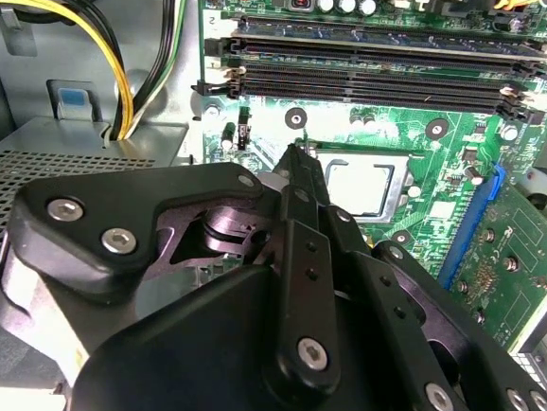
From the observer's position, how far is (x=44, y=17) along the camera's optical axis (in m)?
0.18

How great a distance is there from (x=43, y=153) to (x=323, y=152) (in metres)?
0.14

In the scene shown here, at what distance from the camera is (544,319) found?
7.01 inches

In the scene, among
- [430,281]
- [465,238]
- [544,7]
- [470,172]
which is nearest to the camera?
[430,281]

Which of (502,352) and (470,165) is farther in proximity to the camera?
(470,165)

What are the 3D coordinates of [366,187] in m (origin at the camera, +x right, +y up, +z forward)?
(0.053, 0.011, 0.214)

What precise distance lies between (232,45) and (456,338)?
13.9 centimetres

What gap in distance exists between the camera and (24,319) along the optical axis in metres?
0.08

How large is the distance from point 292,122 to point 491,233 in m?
0.12

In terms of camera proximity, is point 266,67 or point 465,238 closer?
point 266,67

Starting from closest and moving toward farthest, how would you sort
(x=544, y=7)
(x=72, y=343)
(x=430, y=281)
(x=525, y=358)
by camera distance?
(x=72, y=343) → (x=430, y=281) → (x=544, y=7) → (x=525, y=358)

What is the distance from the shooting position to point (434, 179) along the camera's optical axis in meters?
0.22

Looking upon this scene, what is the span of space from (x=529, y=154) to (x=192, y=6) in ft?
0.64

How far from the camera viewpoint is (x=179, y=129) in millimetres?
206

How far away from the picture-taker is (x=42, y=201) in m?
0.07

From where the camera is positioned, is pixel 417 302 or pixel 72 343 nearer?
pixel 72 343

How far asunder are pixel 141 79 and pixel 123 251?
15.1cm

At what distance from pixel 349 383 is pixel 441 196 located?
178mm

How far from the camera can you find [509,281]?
0.19 meters

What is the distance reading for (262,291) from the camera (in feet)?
0.28

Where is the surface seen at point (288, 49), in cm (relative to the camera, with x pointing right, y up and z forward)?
(0.7, 7.2, 17.1)

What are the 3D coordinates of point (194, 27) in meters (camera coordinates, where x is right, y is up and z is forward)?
(-0.038, 0.086, 0.178)

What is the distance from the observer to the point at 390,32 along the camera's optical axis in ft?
0.52
